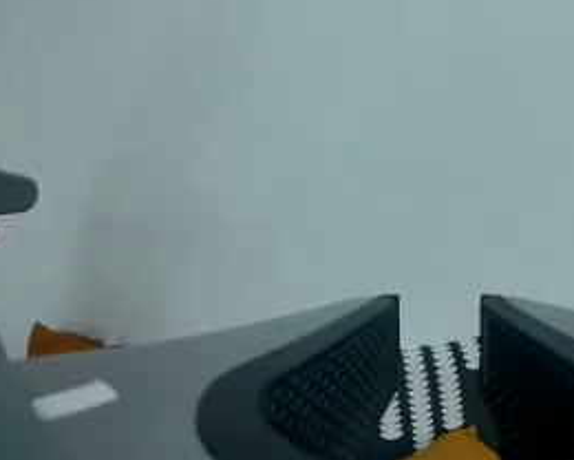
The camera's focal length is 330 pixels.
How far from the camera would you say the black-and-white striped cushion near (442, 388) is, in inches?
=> 26.2 inches
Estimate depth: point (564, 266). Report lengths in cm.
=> 63.1 centimetres
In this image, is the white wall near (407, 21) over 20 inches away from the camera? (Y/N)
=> Y
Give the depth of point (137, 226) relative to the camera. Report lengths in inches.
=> 31.8 inches
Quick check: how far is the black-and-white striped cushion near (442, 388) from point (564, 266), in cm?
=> 40.9 centimetres
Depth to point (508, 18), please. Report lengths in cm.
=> 54.1 centimetres
